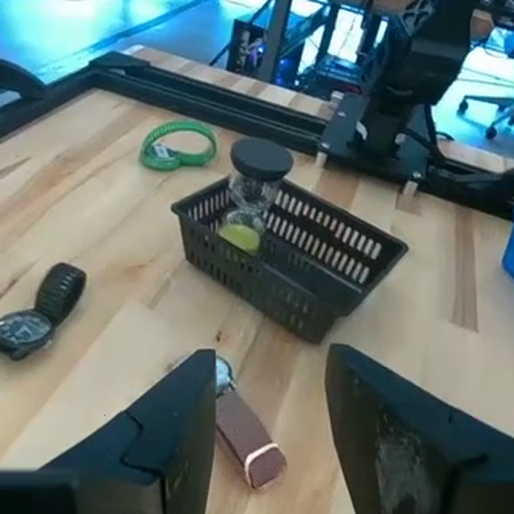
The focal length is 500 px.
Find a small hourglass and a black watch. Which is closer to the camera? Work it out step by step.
Small hourglass: at (260, 158), depth ≈ 35.4 cm
Black watch: at (22, 331), depth ≈ 31.1 cm
Depths: 31.1 < 35.4
Closer to the camera: black watch
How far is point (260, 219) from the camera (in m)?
0.391
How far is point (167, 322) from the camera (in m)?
0.359
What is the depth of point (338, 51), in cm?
302.6
